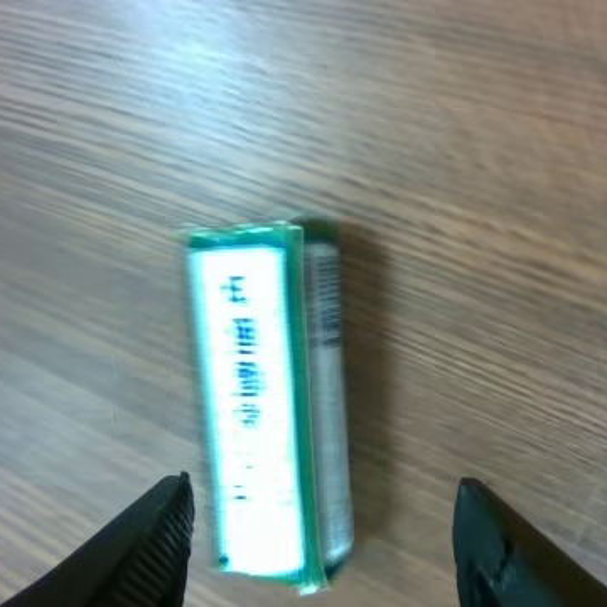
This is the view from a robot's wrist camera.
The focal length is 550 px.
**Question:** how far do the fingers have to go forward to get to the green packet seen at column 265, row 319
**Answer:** 1.8in

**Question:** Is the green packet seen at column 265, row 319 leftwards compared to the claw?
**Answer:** yes

